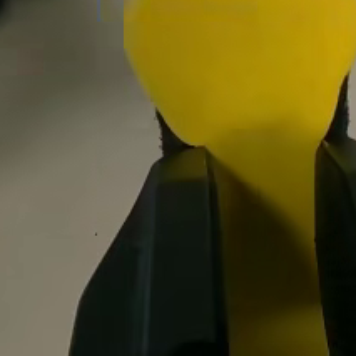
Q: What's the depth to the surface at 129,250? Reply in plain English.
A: Somewhere near 0.072 m.
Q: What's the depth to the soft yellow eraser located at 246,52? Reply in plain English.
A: Somewhere near 0.093 m.
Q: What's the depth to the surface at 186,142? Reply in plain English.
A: Somewhere near 0.094 m.
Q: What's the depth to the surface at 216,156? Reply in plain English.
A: Somewhere near 0.092 m.
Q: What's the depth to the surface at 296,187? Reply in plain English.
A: Somewhere near 0.091 m.
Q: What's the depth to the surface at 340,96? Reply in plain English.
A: Somewhere near 0.096 m.
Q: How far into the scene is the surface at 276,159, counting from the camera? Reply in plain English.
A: About 0.092 m from the camera.
